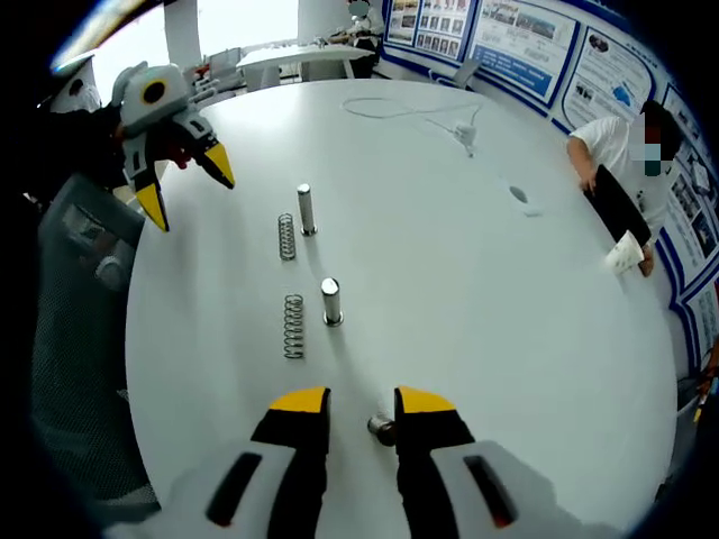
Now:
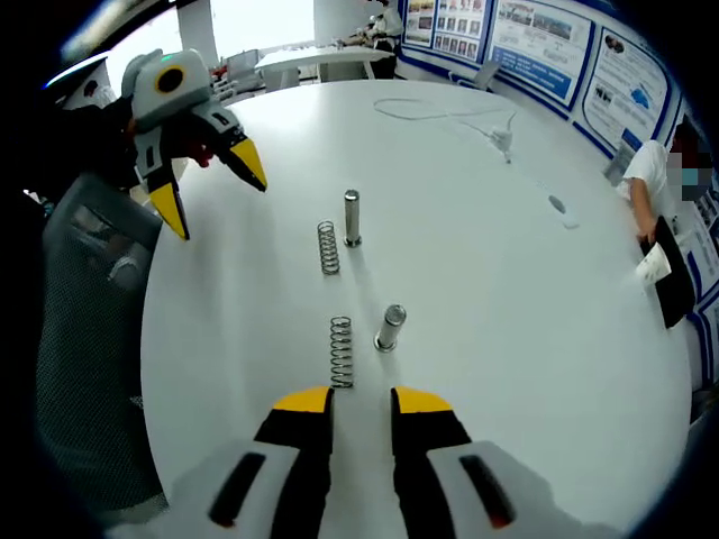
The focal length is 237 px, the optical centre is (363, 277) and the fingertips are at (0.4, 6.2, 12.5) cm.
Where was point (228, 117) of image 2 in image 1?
[204, 124]
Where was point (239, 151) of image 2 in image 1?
[212, 154]
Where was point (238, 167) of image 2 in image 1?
[211, 169]
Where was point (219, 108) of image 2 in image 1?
[196, 115]
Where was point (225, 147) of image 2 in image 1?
[200, 151]
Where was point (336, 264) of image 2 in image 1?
[293, 251]
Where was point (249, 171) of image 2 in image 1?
[220, 172]
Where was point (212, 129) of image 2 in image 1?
[190, 135]
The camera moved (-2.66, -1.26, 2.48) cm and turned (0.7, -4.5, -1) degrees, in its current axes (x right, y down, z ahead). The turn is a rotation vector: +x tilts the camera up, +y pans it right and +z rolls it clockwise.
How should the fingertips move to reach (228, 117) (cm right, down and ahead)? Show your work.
Same point in image 1: (204, 124)
Lens distortion: too large to triangulate
Depth ~ 14.8 cm
Right of the camera ~ -11.9 cm
Down from the camera ~ -14.1 cm
Offset = (right, down, depth) - fingertips = (-11.9, -14.1, 14.8) - (0.4, 6.2, 12.5) = (-12.3, -20.3, 2.3) cm
Between the fingers? no
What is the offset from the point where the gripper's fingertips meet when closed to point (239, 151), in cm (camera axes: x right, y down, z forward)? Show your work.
Same point in image 1: (212, 154)
Lens distortion: too large to triangulate
Depth ~ 14.6 cm
Right of the camera ~ -9.6 cm
Down from the camera ~ -9.8 cm
Offset = (right, down, depth) - fingertips = (-9.6, -9.8, 14.6) - (0.4, 6.2, 12.5) = (-10.0, -16.0, 2.1) cm
Between the fingers? no
